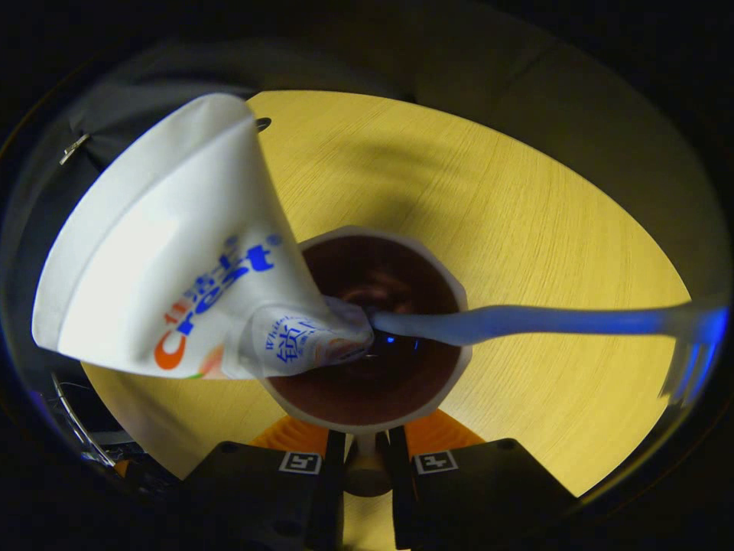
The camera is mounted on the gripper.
How far apart, point to point, are pixel 291,216 and pixel 463,148? Give it in cm. No need to be exact. Reply in plain English.
=> Around 22 centimeters.
distance camera pixel 291,115
Give it in cm. No need to be exact. Reply in plain English.
=> Estimated at 29 centimeters.
Estimate how far from the lens pixel 427,137 is. Give it in cm. No need to be exact. Reply in plain English.
=> The depth is 25 centimeters.
What's the z-distance of pixel 447,164 from the camera? Give it in cm. No need to be exact. Reply in plain English.
=> Looks like 24 centimeters.
Please determine whether pixel 284,133 is closer to the camera than pixel 291,216. Answer yes or no.
=> No
distance from camera to pixel 463,148? Give it in cm. No need to be exact. Reply in plain English.
=> Estimated at 25 centimeters.
distance from camera to pixel 505,226? Give it in cm. No need to be exact. Reply in plain English.
=> Close to 21 centimeters.
In the actual world, pixel 284,133 is how far from pixel 505,226? Give it in cm. No need to be exact. Reply in plain English.
=> The distance is about 31 centimeters.
